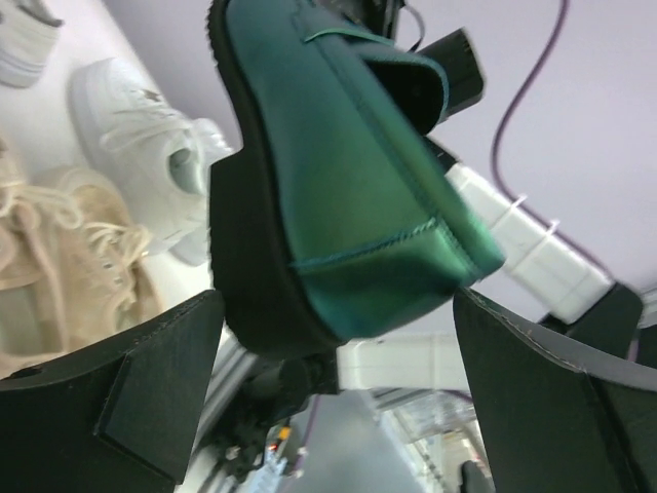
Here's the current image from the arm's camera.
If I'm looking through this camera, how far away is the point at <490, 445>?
approximately 113 millimetres
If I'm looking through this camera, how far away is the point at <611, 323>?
approximately 350 millimetres
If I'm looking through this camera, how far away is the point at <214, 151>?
approximately 553 millimetres
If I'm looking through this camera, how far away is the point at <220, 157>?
approximately 549 millimetres
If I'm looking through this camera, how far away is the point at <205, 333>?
approximately 132 millimetres
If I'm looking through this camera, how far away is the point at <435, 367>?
approximately 419 millimetres
